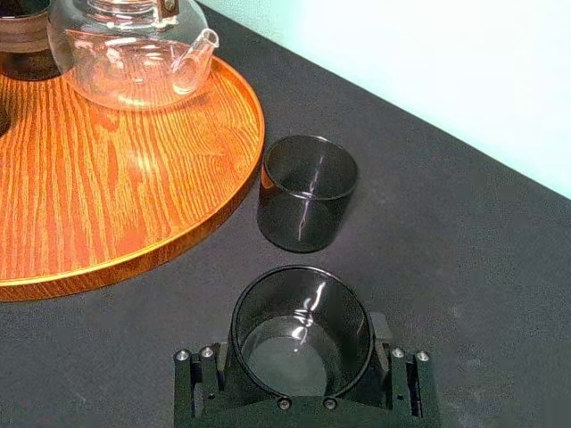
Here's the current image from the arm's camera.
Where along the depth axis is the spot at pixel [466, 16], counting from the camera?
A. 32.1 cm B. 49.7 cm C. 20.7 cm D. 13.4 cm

A.

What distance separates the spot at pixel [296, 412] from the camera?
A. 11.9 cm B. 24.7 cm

A.

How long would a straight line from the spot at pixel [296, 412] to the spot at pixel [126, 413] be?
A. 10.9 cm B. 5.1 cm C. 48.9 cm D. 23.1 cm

A.

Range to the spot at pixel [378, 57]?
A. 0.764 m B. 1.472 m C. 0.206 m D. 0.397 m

D.

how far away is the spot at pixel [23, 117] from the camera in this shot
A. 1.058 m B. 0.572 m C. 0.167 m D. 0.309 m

D.

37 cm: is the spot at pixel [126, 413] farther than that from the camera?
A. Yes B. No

B.

